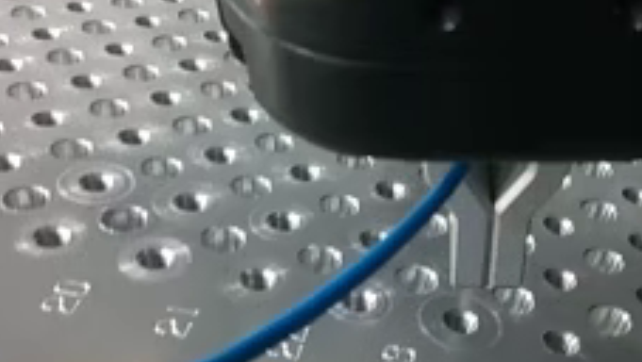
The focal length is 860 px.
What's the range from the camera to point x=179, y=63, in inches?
That's 9 in.

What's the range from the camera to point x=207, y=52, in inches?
That's 10 in.

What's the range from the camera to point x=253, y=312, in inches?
That's 6 in.

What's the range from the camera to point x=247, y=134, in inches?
That's 8 in.

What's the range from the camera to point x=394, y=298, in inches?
That's 7 in.

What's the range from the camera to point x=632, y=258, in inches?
That's 7 in.

